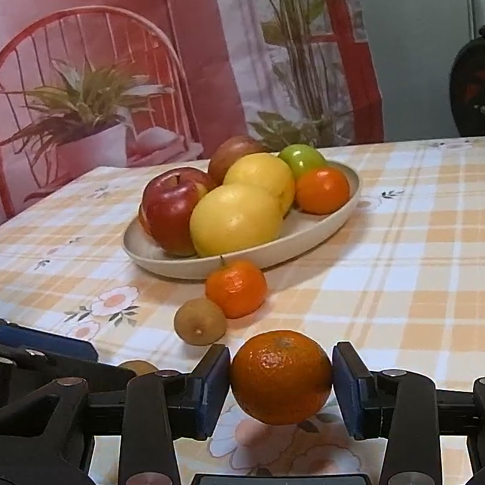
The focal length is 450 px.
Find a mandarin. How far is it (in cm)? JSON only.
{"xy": [279, 374], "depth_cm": 12.9}
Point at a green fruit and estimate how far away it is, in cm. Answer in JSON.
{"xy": [303, 158], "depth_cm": 36.1}
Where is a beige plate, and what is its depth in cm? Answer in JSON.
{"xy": [316, 228], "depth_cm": 27.7}
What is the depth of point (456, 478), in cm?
12.6
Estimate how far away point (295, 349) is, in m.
0.13
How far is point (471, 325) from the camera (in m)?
0.20
